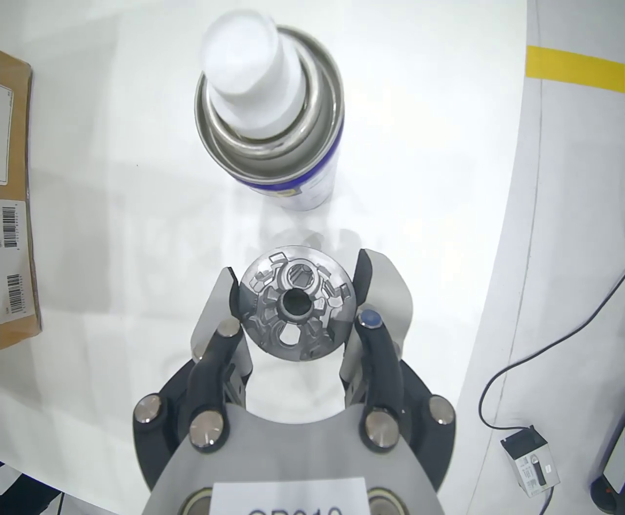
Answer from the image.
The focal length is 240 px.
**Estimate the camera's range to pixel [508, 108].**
0.136 m

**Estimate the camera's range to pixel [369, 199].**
0.157 m

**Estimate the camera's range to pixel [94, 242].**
0.185 m

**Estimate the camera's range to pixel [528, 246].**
0.655 m

